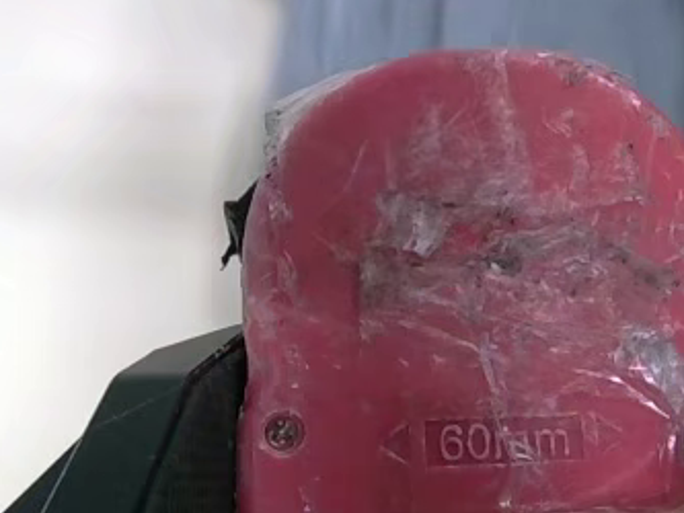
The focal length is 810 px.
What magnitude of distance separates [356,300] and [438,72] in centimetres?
3.0

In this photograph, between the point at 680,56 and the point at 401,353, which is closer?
the point at 401,353

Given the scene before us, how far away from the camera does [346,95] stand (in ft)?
0.320

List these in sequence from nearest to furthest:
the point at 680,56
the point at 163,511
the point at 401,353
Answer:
1. the point at 163,511
2. the point at 401,353
3. the point at 680,56

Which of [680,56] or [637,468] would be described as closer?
[637,468]

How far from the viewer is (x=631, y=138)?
3.73 inches

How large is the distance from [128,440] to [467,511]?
3.6 cm

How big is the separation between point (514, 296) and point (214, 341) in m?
0.037

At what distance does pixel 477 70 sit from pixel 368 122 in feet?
0.048

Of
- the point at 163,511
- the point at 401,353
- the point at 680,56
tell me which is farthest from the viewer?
the point at 680,56

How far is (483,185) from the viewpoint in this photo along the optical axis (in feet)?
0.306

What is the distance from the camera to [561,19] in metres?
0.234

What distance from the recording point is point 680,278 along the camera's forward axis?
0.296 ft

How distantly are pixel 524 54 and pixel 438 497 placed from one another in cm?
5.4

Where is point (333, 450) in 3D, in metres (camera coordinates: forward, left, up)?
(0.087, 0.001, -0.021)

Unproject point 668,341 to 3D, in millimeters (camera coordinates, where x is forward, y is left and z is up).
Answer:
(88, -37, -10)

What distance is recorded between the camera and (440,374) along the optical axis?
8.8cm

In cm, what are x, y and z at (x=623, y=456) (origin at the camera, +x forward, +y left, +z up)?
(8.5, -3.1, -2.2)

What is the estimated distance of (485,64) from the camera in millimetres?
98

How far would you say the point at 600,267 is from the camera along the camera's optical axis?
0.090m

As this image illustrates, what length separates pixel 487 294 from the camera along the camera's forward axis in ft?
0.294

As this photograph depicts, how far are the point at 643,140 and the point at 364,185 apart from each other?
0.034 meters
